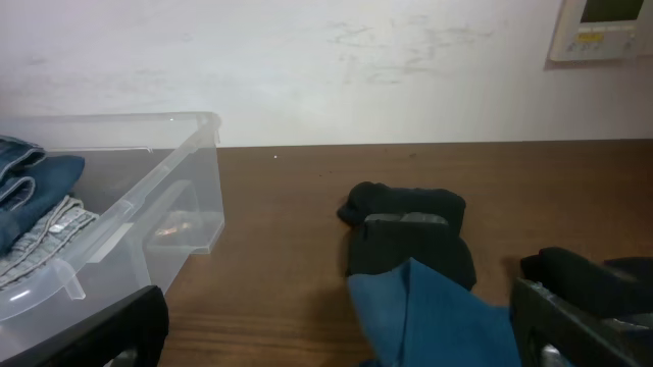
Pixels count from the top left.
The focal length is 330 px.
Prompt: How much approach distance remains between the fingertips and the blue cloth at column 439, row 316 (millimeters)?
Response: 79 mm

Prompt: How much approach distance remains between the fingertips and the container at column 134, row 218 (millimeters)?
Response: 125 mm

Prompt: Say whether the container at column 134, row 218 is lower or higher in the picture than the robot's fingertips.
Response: Higher

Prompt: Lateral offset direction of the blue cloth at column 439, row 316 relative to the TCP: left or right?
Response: Right

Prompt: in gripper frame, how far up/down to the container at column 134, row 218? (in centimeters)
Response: 4.7 cm down

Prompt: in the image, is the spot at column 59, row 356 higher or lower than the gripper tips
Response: Lower

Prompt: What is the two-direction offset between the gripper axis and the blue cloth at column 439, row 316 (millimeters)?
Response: 71 mm right; 88 mm down

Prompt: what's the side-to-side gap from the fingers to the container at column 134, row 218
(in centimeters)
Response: 13.3 cm left

